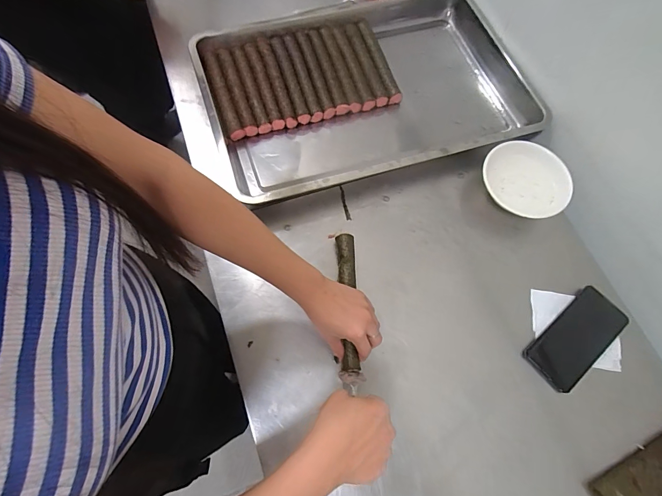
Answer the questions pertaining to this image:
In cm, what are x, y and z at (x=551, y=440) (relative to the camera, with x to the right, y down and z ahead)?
(30.0, 26.3, 46.8)

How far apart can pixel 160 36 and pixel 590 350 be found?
1046 mm

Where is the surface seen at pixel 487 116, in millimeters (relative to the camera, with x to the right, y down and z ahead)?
(291, -243, 663)

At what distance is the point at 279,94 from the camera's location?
0.645 m

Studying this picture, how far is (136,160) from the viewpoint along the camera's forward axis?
0.990 ft

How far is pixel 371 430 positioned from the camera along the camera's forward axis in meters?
0.325

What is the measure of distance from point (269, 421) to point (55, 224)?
0.379 m

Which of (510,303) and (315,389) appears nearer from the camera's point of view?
(315,389)

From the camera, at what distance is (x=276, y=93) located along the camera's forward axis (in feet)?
2.122

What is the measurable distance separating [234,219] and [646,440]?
2.039 ft

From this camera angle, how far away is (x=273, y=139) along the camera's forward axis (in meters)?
0.640

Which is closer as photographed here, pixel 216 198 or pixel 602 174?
pixel 216 198

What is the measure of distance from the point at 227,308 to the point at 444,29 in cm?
71.9

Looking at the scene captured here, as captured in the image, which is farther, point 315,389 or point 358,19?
point 358,19

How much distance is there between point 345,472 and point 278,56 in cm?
69.5

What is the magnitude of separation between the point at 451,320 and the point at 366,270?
0.151 metres

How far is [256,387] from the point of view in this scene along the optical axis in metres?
0.470

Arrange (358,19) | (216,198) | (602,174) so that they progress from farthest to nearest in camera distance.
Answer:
(358,19), (602,174), (216,198)

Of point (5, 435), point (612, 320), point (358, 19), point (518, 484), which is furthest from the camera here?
point (358, 19)

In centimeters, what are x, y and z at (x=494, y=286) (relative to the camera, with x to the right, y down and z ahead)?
(25.9, 6.3, 55.3)

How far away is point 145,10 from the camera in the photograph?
70.5 cm

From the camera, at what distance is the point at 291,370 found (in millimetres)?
484

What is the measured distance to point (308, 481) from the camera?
0.950ft
